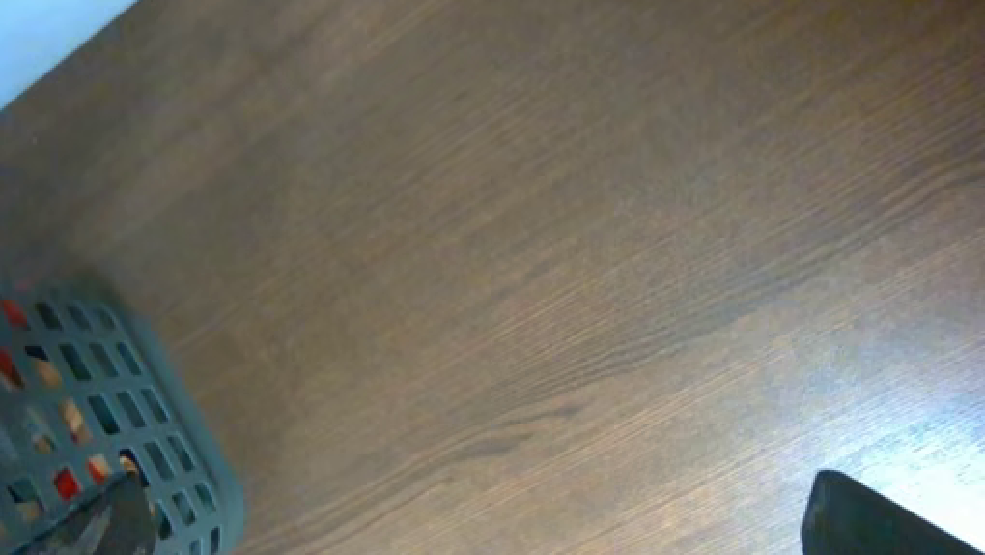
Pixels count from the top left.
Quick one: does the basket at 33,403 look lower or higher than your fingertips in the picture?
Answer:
higher
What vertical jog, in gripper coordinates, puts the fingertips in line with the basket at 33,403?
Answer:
down 124 millimeters
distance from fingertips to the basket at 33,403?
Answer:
~330 millimeters
